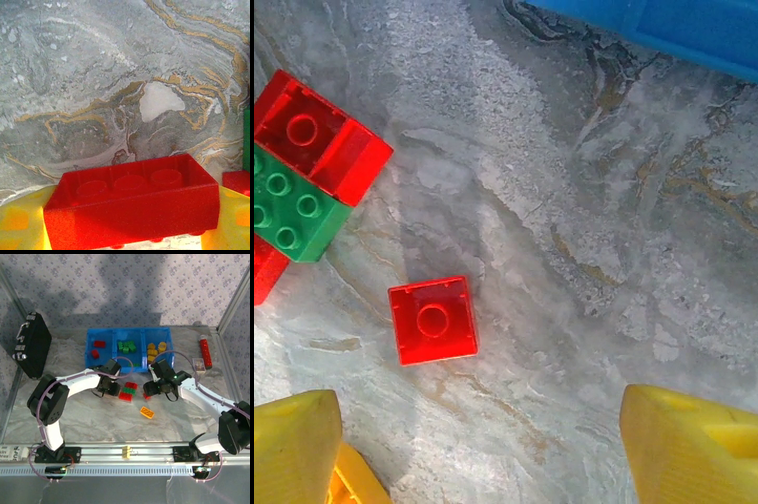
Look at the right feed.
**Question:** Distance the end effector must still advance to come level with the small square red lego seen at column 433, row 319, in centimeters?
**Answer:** Around 6.9 centimeters.

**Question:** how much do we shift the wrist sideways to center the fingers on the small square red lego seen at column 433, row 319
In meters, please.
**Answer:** Left: 0.018 meters.

